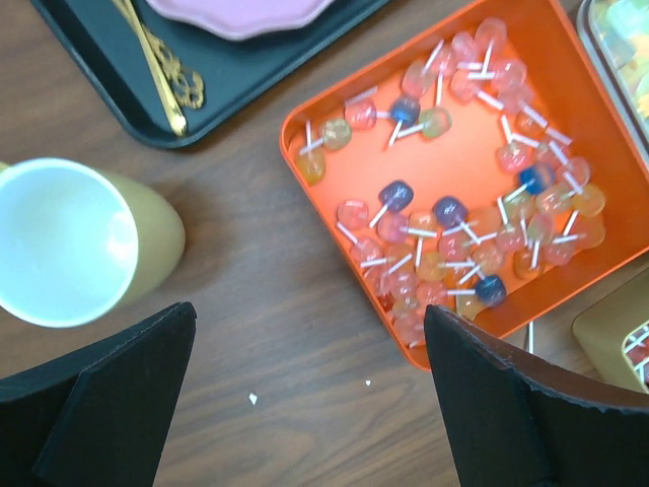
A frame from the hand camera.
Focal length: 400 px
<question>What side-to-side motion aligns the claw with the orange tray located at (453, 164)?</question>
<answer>Right: 9.9 cm</answer>
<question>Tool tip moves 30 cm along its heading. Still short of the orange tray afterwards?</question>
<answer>No</answer>
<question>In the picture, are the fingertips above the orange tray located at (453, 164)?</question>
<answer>No</answer>
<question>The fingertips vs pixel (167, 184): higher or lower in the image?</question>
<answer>Lower</answer>
